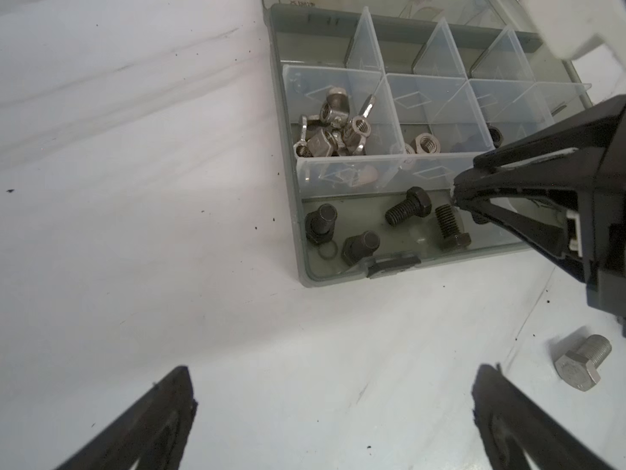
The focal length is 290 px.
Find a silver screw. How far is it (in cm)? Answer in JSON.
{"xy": [576, 366], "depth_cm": 21.6}
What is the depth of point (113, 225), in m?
0.187
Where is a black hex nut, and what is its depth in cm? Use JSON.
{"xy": [320, 220], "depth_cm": 18.9}
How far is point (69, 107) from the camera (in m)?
0.204
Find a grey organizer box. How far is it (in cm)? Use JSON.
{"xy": [439, 102], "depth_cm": 24.8}
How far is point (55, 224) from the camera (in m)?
0.179
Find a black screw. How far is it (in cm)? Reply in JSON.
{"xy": [417, 206], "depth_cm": 22.5}
